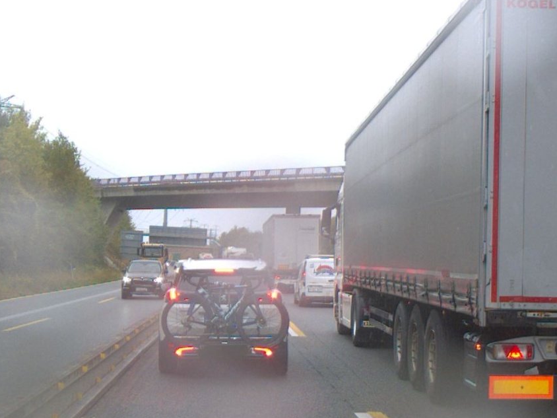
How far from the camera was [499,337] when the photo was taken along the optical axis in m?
9.22

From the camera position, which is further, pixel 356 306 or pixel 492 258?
pixel 356 306

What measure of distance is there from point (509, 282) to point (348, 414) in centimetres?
260

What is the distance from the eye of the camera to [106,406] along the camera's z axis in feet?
36.9

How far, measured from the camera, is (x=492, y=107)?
30.4ft

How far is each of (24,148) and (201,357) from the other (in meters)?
63.3

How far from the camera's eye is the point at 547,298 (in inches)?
357

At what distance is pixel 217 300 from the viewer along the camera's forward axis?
1366 centimetres

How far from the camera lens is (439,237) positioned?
9.21m

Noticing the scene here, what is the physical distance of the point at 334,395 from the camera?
12469 millimetres

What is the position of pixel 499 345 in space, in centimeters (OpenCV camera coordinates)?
(191, 112, 919)

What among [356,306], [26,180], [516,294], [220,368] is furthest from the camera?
[26,180]

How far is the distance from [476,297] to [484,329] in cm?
27

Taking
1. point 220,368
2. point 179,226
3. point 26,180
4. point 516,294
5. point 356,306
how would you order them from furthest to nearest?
point 26,180, point 356,306, point 179,226, point 220,368, point 516,294

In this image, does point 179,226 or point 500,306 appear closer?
point 500,306

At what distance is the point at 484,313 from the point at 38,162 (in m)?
72.2

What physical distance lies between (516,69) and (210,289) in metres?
5.85

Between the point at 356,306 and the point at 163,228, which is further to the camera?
the point at 356,306

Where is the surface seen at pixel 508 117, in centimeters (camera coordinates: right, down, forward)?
(196, -74, 915)

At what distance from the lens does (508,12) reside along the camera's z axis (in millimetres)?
9255

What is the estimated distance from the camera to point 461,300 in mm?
9218

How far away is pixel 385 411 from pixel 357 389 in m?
2.11

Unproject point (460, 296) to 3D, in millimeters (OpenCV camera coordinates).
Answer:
(1588, 732, 9261)
